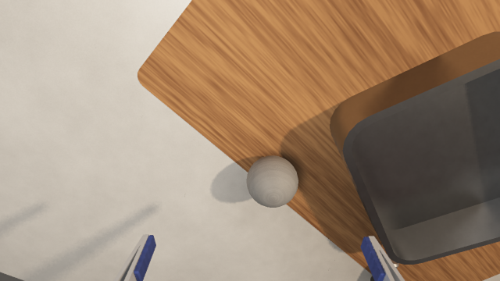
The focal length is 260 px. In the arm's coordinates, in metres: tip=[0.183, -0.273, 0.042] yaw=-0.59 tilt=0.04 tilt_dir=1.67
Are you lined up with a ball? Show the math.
Ball: pixel (272, 181)
Going straight down, the gripper lands at: (258, 121)
Gap right in the image: about 0.011 m
Gap up in the image: about -0.032 m
Image right, in the arm's axes = (cos(yaw), sin(yaw)) = (cos(-0.59), sin(-0.59)) = (0.831, -0.556)
Image up, in the arm's axes = (-sin(yaw), cos(yaw)) = (0.556, 0.831)
Move = gap right * image right + gap up * image up = 0.011 * (0.831, -0.556) + (-0.032) * (0.556, 0.831) = (-0.009, -0.033) m
Target = tip + move = (0.183, -0.273) + (-0.009, -0.033) = (0.174, -0.306) m
Distance to move = sqrt((-0.009)^2 + (-0.033)^2) = 0.034 m
Lined up (within 0.02 m)? 0.034 >= 0.02, so no
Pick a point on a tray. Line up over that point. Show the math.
Tray: pixel (429, 153)
Going straight down, the gripper lands at: (258, 121)
Gap right in the image: about 0.145 m
Gap up in the image: about -0.027 m
Image right, in the arm's axes = (cos(yaw), sin(yaw)) = (cos(-0.59), sin(-0.59)) = (0.831, -0.556)
Image up, in the arm's axes = (-sin(yaw), cos(yaw)) = (0.556, 0.831)
Move = gap right * image right + gap up * image up = 0.145 * (0.831, -0.556) + (-0.027) * (0.556, 0.831) = (0.105, -0.103) m
Target = tip + move = (0.183, -0.273) + (0.105, -0.103) = (0.288, -0.376) m
Distance to move = sqrt(0.105^2 + (-0.103)^2) = 0.147 m
Already lined up (within 0.02 m)? 0.147 >= 0.02, so no
